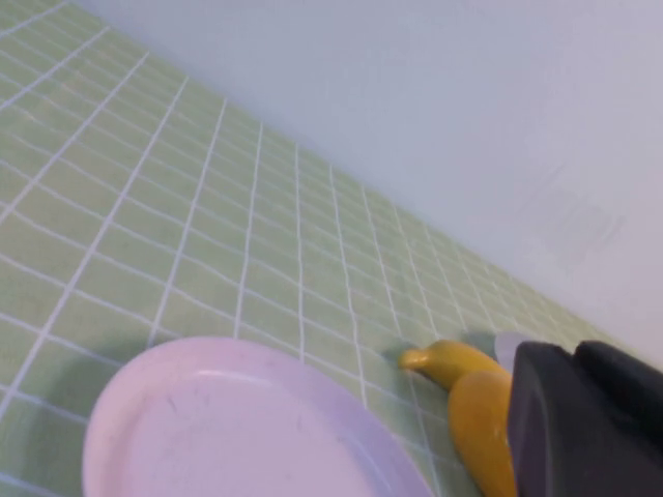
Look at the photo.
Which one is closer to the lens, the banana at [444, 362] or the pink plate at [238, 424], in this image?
The pink plate.
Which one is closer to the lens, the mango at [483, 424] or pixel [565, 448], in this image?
Pixel [565, 448].
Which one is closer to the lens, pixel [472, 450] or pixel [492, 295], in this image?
Pixel [472, 450].
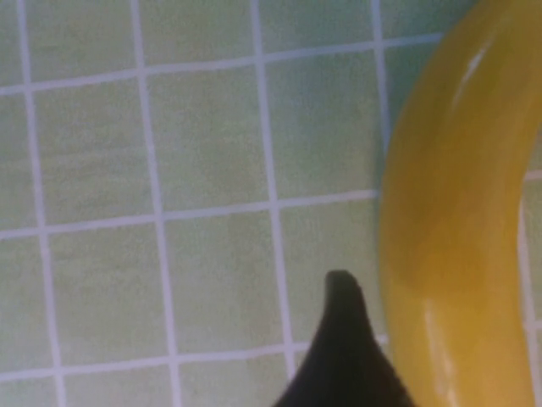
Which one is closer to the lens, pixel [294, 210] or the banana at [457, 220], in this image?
The banana at [457, 220].
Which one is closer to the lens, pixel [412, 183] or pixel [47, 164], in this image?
Pixel [412, 183].
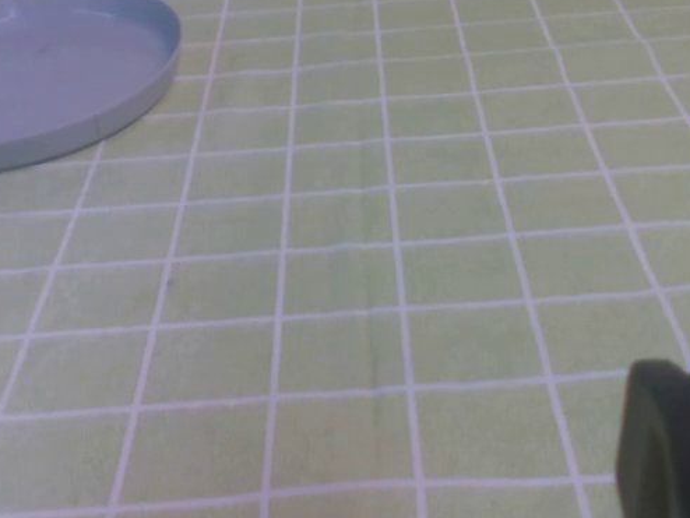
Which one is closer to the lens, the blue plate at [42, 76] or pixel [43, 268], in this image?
Pixel [43, 268].
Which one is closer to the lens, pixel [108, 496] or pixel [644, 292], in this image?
Pixel [108, 496].
